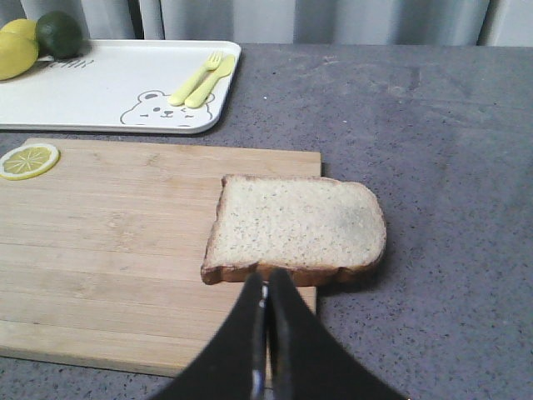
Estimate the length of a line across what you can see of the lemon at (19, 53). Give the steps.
True size ≈ 5.6 cm
Edges: (19, 34), (19, 74)
Apparent size = 74 − 34 = 40 px
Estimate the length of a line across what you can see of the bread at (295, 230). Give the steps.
True size ≈ 13.5 cm
Edges: (211, 229), (385, 232)
Apparent size = √((385 − 211)² + (232 − 229)²) = 174 px
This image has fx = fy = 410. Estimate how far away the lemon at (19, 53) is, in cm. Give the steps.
Distance = focal length × true size / apparent size = 410 × 5.6 / 40 = 57.4 cm
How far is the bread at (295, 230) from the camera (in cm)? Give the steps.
Distance = focal length × true size / apparent size = 410 × 13.5 / 174 = 31.8 cm
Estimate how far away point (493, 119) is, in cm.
49.6
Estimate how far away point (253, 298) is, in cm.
9.5
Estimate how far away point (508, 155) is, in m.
0.441
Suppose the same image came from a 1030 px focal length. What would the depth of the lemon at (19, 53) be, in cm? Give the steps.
Distance = focal length × true size / apparent size = 1030 × 5.6 / 40 = 144.2 cm
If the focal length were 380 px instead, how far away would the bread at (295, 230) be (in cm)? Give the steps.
Distance = focal length × true size / apparent size = 380 × 13.5 / 174 = 29.5 cm
